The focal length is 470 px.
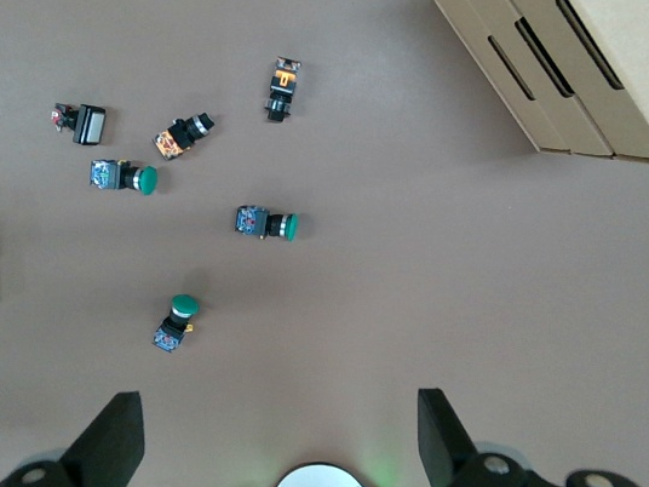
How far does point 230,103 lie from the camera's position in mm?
603

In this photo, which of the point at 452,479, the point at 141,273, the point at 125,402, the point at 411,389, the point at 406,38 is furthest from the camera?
the point at 411,389

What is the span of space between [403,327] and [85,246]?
46.7cm

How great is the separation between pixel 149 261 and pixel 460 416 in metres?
0.512

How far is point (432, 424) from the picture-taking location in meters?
0.132

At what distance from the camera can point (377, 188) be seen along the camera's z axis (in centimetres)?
63.1

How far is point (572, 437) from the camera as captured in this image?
0.725 meters

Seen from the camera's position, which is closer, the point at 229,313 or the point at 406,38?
the point at 406,38

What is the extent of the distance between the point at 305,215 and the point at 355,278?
0.372 feet

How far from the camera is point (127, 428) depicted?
13.8 cm

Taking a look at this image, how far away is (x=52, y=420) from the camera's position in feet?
2.353

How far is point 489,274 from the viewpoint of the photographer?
66.1 centimetres

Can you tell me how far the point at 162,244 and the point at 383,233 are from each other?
307 mm

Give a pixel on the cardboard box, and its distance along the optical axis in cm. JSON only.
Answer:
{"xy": [581, 39], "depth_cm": 37.0}

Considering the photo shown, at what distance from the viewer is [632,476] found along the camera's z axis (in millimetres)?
740

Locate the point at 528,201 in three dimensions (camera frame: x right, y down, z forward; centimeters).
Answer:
(27.5, -5.7, 63.6)

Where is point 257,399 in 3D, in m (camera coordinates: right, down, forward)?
(-0.101, 0.233, 0.708)
